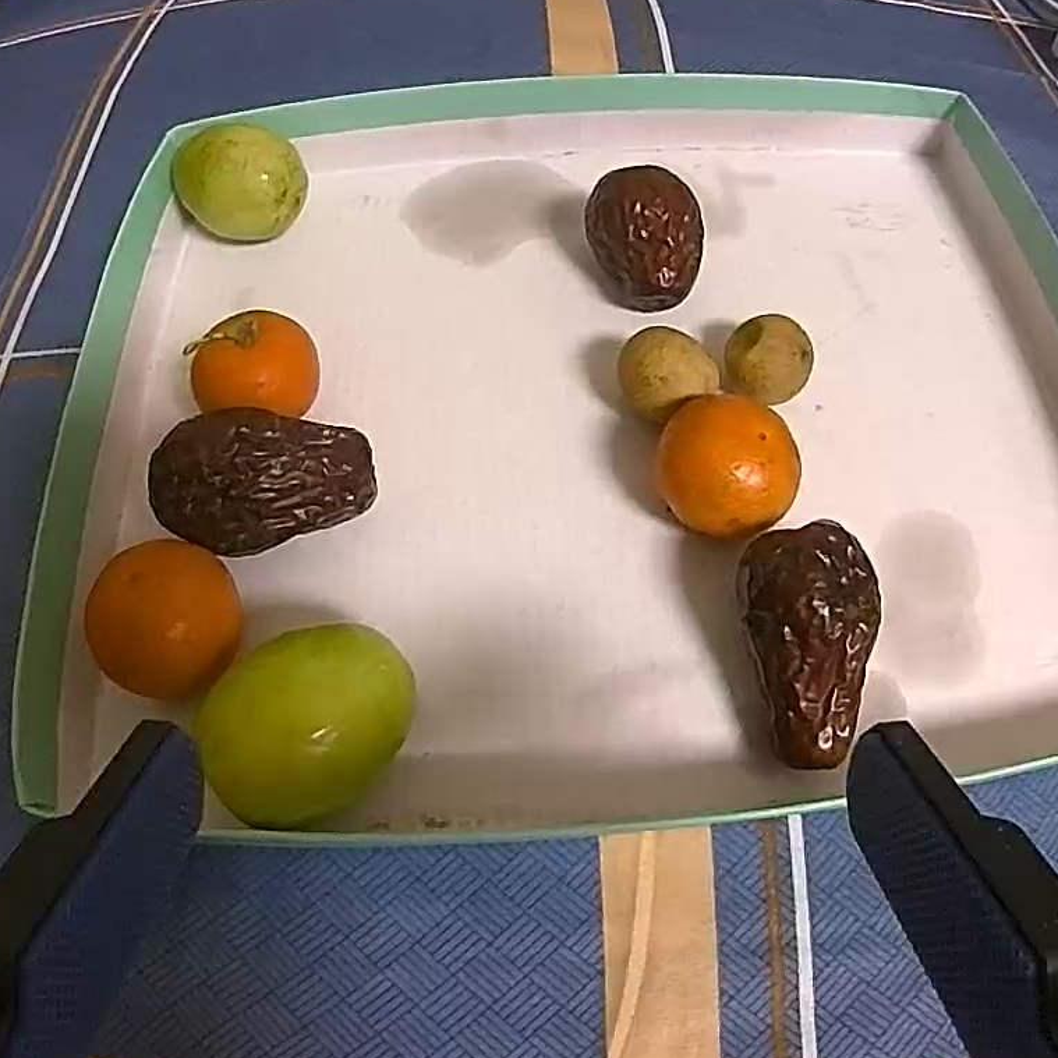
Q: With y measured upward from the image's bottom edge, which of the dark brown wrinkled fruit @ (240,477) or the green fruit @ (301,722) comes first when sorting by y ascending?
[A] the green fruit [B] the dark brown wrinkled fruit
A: [A] the green fruit
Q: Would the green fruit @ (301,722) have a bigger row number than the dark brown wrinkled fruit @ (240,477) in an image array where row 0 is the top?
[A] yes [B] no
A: [A] yes
